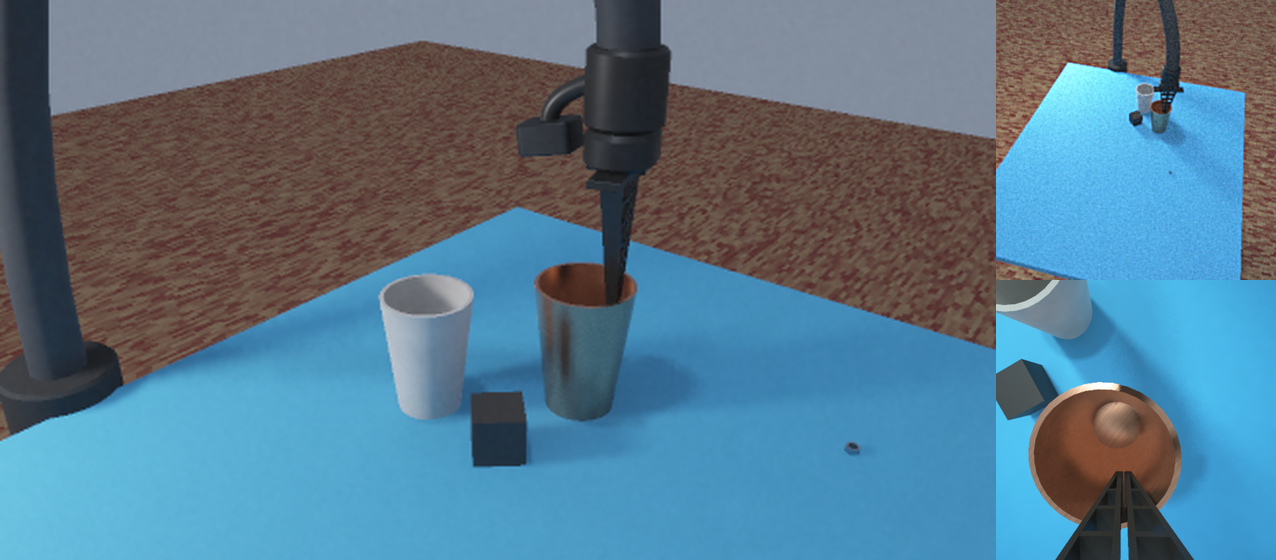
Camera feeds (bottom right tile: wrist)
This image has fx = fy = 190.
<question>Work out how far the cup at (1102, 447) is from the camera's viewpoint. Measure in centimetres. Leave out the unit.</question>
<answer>19.1</answer>
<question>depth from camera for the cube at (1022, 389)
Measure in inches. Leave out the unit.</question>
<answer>6.1</answer>
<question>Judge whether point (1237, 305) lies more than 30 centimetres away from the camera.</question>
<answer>No</answer>
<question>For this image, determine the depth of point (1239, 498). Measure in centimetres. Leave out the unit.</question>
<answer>21.6</answer>
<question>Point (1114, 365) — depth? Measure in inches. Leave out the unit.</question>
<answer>7.5</answer>
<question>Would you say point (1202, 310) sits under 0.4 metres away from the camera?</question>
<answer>Yes</answer>
